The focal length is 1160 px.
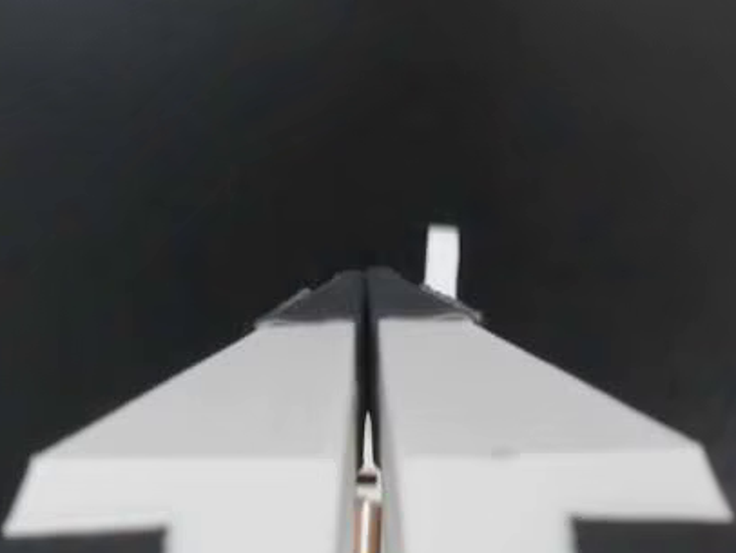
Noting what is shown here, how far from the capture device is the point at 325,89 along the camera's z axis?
0.360 metres

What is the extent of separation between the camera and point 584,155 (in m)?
0.353

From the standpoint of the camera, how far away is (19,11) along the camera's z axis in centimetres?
36.9

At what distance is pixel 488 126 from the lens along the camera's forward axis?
356mm

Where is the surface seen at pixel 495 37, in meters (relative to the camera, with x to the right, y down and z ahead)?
(0.041, -0.077, 0.368)

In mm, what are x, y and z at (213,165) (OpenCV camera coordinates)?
(-47, -33, 350)

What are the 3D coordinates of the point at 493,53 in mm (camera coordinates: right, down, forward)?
(40, -71, 366)

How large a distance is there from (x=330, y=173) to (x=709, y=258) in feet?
0.379

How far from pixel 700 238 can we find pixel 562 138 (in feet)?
0.168

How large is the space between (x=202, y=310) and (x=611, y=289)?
120mm

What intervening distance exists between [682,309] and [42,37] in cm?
21.4

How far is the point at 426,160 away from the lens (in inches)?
13.82

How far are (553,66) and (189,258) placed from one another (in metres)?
0.129

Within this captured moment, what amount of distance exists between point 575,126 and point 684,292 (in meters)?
0.062

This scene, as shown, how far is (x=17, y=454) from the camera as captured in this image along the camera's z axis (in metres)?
0.320

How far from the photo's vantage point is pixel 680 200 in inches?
13.68

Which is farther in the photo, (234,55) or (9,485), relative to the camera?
(234,55)

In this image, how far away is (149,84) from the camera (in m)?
0.360

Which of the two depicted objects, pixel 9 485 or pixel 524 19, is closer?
pixel 9 485

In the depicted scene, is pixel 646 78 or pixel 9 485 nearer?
pixel 9 485

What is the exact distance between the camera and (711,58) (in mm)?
367
